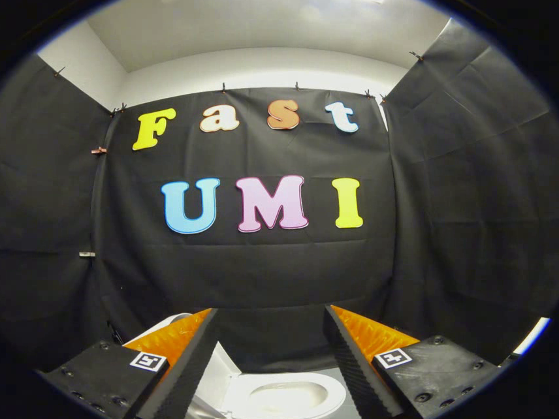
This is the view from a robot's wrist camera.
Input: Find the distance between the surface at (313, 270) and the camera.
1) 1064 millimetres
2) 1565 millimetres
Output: 1
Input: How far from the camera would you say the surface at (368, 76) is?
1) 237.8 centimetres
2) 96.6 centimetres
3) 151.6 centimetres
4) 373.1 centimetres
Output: 3
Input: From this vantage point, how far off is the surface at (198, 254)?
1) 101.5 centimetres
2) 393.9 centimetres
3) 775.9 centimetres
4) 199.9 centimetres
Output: 1
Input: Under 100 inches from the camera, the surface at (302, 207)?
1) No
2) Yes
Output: 2
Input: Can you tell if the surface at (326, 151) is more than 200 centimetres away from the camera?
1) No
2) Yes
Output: 1
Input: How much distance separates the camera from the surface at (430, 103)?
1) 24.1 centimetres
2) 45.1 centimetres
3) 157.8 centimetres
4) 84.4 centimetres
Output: 4
